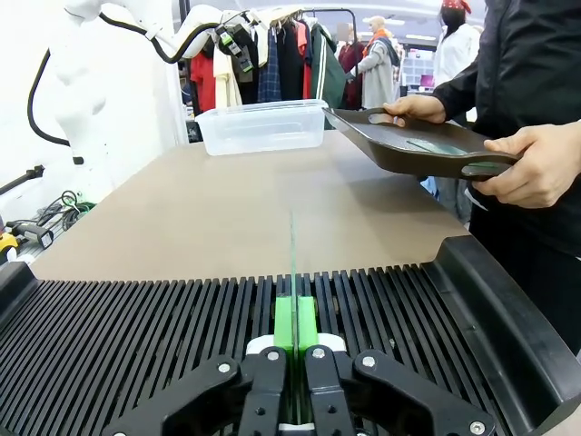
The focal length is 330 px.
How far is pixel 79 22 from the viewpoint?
2.240ft

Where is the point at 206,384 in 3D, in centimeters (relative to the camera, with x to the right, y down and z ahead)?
(-2.6, 4.8, 8.9)

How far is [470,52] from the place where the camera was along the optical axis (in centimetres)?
172.5

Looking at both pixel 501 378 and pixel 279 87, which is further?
pixel 279 87

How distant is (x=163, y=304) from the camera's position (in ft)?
0.822

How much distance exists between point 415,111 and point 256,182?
349 mm

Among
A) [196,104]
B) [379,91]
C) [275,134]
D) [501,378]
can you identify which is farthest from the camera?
[379,91]

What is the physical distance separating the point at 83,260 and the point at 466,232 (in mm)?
465

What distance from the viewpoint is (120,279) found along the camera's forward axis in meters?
0.305

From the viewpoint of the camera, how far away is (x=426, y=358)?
18.5cm

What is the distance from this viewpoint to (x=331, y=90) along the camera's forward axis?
1758 mm

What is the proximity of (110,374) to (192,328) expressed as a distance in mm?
70

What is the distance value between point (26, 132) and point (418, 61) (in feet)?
25.418

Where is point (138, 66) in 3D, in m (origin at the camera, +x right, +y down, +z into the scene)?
(-0.914, -0.952, 1.655)

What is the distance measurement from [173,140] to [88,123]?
51.71 inches

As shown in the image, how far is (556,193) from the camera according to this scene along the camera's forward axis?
26.2 cm

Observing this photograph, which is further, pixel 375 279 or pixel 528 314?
pixel 375 279

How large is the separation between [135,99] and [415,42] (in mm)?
6965

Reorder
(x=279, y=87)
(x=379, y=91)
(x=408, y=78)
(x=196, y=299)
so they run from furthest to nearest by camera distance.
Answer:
(x=408, y=78) → (x=379, y=91) → (x=279, y=87) → (x=196, y=299)

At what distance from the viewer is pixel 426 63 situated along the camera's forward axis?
6.597 m

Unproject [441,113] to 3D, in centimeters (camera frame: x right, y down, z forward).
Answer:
(30.6, -22.8, 59.3)

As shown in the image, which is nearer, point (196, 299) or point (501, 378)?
point (501, 378)

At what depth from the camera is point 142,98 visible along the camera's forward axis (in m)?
1.739
